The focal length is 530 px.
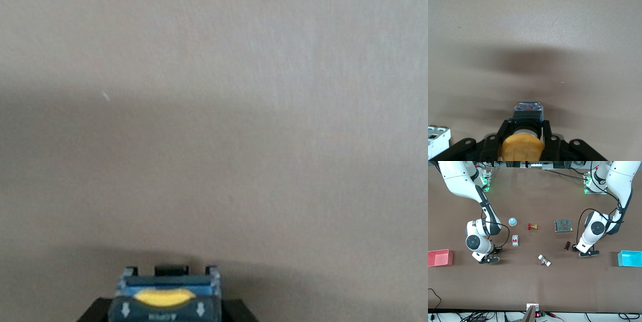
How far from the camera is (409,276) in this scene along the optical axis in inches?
7.30

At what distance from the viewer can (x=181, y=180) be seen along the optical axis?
0.584 ft

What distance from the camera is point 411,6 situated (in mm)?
171

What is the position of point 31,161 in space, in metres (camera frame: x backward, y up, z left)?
(-0.176, 0.000, 0.062)

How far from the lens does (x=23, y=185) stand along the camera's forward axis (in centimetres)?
17.7

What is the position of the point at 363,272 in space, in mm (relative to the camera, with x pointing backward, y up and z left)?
(-185, -38, -52)

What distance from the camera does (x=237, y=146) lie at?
17.7 centimetres

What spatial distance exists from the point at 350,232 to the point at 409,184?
2.6 centimetres

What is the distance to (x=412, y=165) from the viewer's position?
0.179 meters

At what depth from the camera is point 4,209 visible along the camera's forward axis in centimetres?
17.8

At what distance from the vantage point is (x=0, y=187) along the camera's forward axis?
0.579 ft

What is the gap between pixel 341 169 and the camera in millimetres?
179

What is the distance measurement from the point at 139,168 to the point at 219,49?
0.157 feet

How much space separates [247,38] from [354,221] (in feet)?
0.236

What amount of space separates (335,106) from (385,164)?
0.026 m

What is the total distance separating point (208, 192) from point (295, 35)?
60 mm

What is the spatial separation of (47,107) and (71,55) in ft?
0.062

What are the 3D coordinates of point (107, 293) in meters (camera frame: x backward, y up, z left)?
(-0.183, -0.045, 0.037)
